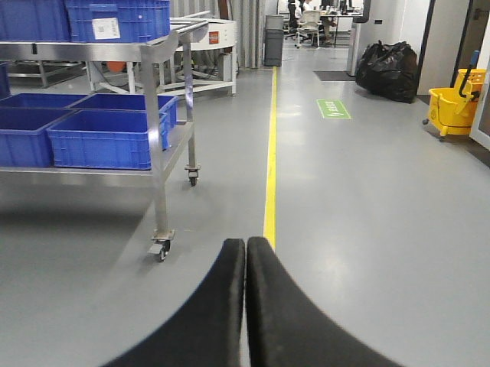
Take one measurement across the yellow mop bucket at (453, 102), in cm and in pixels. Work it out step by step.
Real span ≈ 51.6 cm
Endpoints: (447, 135), (460, 69)
Span in the image = sqrt((460 - 447)^2 + (135 - 69)^2) = 67 px
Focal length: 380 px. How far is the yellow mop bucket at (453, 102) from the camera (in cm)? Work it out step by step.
Depth = focal length * real span / span in the image = 380 * 51.6 / 67 = 292.7 cm
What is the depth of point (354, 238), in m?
1.803
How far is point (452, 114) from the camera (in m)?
2.923
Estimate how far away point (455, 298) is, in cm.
145.0
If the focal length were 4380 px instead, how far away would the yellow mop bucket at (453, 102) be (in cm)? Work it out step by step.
Depth = focal length * real span / span in the image = 4380 * 51.6 / 67 = 3373.3 cm
